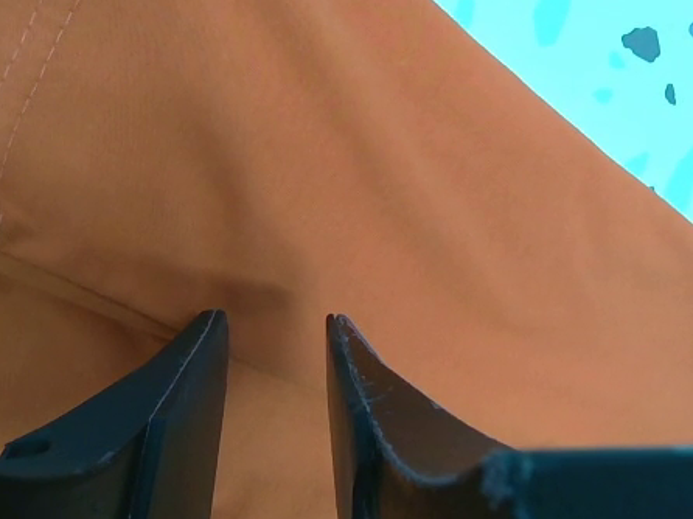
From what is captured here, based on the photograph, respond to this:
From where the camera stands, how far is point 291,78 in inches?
5.90

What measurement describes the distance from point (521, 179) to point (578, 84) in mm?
36

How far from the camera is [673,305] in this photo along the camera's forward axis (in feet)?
0.812

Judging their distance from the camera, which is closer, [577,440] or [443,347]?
[443,347]

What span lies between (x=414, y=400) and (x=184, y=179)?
0.079 metres

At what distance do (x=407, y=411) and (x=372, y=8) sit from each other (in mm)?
109

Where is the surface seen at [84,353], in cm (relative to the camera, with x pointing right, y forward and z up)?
(-6.3, 14.2, -2.2)

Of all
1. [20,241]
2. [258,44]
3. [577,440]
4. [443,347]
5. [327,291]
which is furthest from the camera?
[577,440]

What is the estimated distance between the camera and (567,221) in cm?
20.8

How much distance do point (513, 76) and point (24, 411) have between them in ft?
0.525

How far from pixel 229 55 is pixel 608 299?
164 mm

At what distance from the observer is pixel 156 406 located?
0.088 metres

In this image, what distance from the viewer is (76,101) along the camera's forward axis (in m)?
0.123

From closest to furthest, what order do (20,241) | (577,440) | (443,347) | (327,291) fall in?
1. (20,241)
2. (327,291)
3. (443,347)
4. (577,440)

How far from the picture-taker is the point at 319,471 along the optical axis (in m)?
0.188

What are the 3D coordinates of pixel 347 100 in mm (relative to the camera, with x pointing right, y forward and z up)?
(0, 159, 42)

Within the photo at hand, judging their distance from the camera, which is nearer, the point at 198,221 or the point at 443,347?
the point at 198,221

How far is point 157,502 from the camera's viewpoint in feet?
0.251

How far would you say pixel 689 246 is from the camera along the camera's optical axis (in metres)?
0.241

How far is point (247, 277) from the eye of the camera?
0.157 metres

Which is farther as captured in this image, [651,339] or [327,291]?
[651,339]

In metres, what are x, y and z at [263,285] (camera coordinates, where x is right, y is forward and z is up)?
(-0.022, 0.160, -0.007)

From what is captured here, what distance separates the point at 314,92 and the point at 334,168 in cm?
2.1
